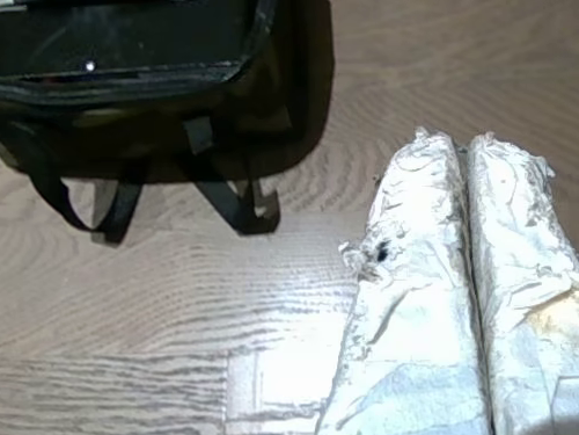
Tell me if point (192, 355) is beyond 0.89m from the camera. nope
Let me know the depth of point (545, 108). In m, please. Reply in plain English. It's about 0.723m away.
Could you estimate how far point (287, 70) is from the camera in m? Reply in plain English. 0.685m.
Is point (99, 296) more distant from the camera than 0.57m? yep
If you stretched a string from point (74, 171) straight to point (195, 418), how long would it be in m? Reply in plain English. ~0.272m
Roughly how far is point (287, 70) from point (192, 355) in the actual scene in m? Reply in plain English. I'd say 0.273m.
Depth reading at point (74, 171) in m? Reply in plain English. Its depth is about 0.777m.
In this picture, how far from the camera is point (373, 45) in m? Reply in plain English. Maybe 0.783m.
